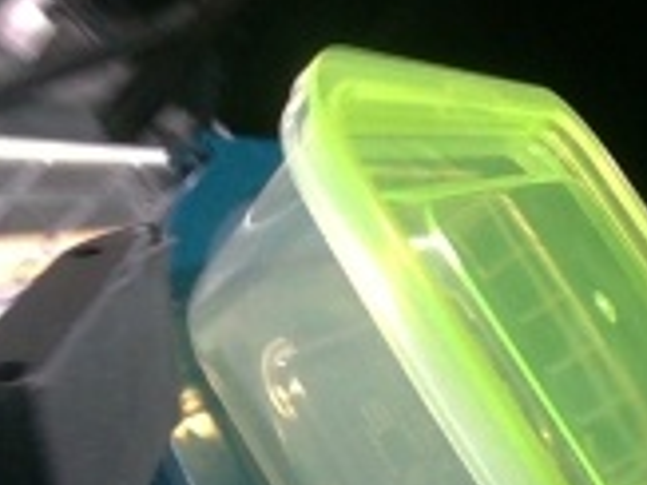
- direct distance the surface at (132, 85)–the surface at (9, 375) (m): 1.4
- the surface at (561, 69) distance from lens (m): 1.3
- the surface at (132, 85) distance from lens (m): 1.4
